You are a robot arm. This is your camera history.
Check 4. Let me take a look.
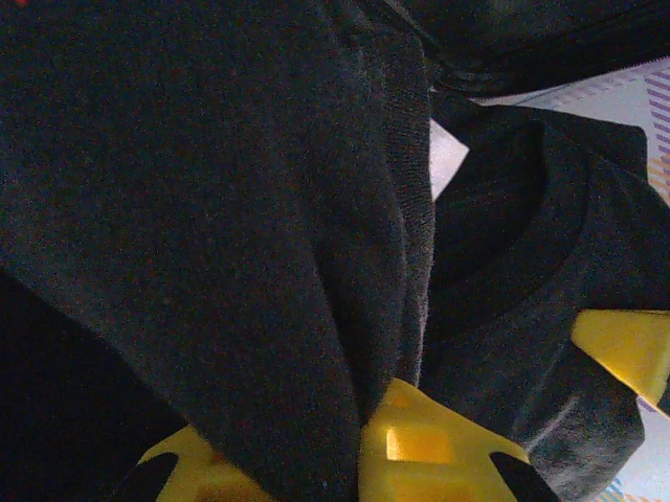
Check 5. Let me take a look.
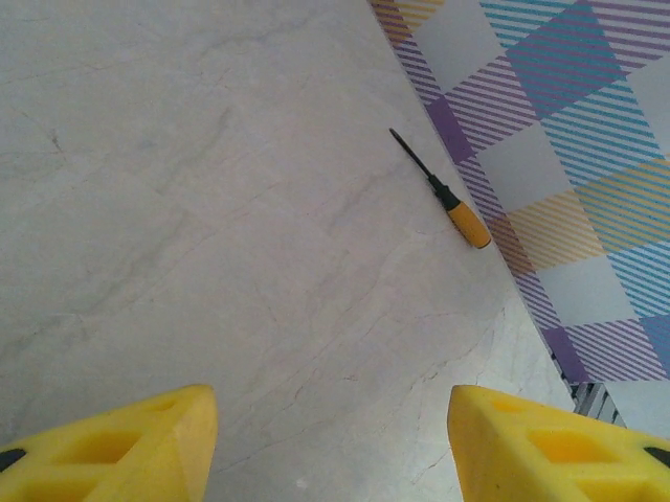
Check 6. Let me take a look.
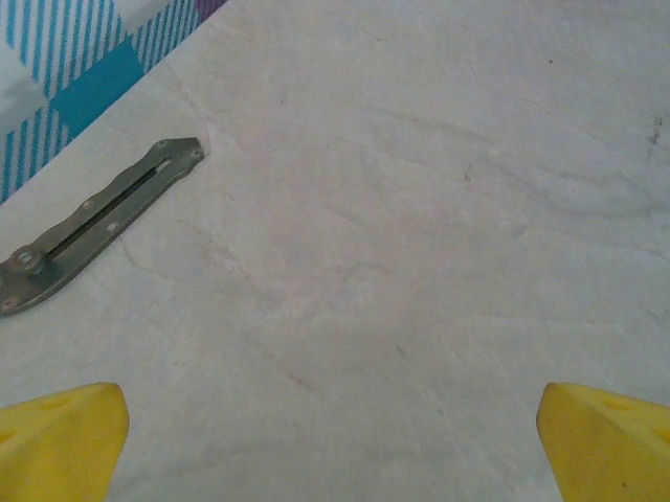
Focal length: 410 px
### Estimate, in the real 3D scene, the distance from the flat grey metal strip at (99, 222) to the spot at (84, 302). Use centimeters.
It comes to 4.2 cm.

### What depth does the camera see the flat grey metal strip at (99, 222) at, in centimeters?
Around 20.4 cm.

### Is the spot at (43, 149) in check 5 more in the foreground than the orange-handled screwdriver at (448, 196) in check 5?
yes

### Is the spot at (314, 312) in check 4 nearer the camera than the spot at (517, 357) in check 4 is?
yes

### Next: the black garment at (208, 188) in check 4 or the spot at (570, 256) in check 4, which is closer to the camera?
The black garment at (208, 188) in check 4, it seems.

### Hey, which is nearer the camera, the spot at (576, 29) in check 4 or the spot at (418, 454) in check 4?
The spot at (418, 454) in check 4 is nearer the lens.

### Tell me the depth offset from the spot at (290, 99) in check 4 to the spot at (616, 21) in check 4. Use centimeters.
Approximately 18.6 cm.

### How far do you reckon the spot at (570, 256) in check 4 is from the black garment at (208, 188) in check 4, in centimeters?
Straight line: 16.4 cm.

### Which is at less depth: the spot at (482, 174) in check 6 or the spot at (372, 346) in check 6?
The spot at (372, 346) in check 6 is closer to the camera.

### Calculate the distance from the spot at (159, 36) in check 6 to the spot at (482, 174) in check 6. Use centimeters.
Somewhere around 29.8 cm.

